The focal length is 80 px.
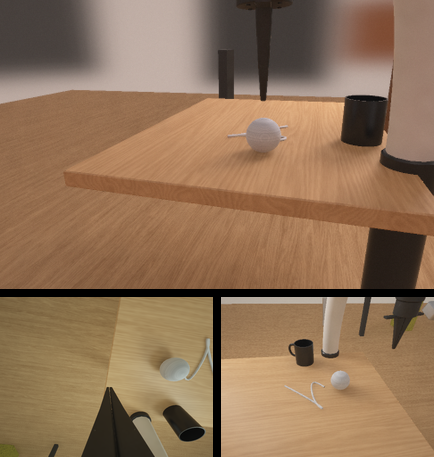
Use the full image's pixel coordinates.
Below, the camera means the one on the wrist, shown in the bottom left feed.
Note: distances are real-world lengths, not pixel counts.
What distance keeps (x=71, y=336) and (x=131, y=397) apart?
2.532 ft

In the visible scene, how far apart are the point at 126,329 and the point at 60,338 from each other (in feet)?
2.561

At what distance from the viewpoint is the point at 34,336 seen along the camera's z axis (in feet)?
2.599

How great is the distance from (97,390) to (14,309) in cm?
102.9

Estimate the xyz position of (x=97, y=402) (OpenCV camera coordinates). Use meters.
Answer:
(-0.118, 0.339, 1.130)

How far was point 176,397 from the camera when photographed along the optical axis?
1.066 ft

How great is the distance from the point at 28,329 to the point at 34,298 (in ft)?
0.834

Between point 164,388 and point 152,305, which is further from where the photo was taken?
point 164,388

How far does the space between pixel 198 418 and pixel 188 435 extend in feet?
0.427

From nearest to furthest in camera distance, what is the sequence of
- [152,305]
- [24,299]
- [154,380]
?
[152,305]
[154,380]
[24,299]

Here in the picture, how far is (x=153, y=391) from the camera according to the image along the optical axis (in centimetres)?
31.4

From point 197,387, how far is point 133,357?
269 mm

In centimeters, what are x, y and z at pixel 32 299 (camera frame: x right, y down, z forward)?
(-59.0, -61.4, 67.6)

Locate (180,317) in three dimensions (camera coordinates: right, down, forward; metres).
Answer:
(0.189, -0.151, 0.216)

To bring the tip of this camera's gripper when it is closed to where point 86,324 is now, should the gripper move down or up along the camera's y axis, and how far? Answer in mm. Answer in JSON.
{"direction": "up", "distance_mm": 483}

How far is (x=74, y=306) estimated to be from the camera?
0.690m

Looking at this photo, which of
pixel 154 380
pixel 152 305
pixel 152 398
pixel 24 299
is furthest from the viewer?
pixel 24 299

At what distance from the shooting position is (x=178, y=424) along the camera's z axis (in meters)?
0.289

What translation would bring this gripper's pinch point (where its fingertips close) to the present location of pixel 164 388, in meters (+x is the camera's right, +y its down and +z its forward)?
(0.206, 0.020, 0.154)

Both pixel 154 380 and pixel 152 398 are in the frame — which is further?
pixel 152 398

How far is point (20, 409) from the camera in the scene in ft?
3.944

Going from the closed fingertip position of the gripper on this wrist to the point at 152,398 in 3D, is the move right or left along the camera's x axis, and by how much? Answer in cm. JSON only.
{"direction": "right", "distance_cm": 17.1}

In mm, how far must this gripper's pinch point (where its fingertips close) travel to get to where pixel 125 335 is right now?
164

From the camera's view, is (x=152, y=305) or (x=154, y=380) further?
(x=154, y=380)

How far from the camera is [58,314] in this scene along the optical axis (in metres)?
0.715

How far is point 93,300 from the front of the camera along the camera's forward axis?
67.4 cm

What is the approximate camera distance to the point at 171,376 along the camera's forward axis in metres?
0.223
